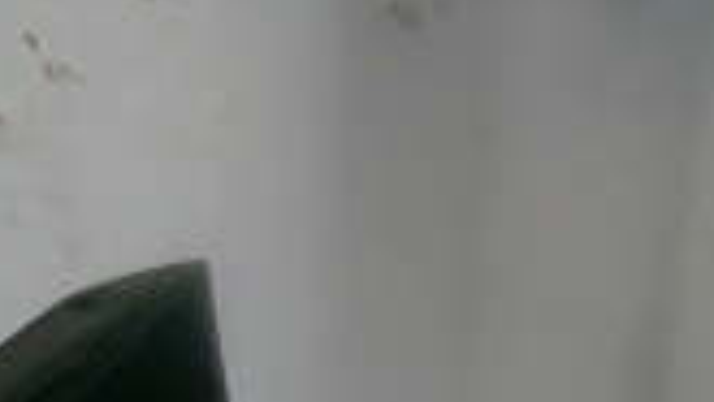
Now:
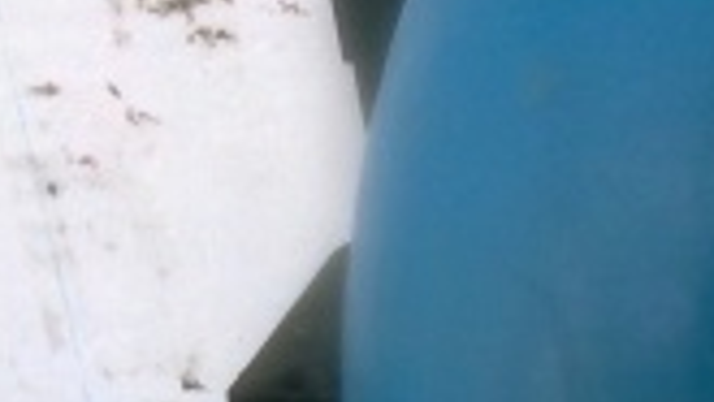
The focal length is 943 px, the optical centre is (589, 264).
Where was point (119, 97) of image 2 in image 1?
[36, 48]
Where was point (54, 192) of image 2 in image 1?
out of view
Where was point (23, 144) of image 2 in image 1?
out of view
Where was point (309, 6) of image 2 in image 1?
out of view
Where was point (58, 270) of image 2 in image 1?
out of view
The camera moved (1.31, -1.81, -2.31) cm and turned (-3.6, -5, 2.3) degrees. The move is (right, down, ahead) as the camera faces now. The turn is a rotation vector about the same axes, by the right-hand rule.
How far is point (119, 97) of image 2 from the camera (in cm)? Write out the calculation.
Same point in image 1: (36, 48)
Lens distortion: small
With the camera's turn undone = (36, 48) rotated by (3.6, 5, -2.3) degrees = (125, 16)
Shift in y = 16 − 97 = -81 px
Pixels from centre = 16 − 264 = -248 px
Depth = (focal length × move down − pixels from centre × move ahead) ÷ shift = (943 × (-1.81) − (-248) × (-2.31)) ÷ (-81) = (-1706.83 − 572.88) ÷ (-81) = -2279.71 ÷ (-81) = 28.1 cm
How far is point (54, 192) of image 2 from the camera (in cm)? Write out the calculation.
Same point in image 1: out of view, so can't triangulate
Depth ≈ 29.7 cm
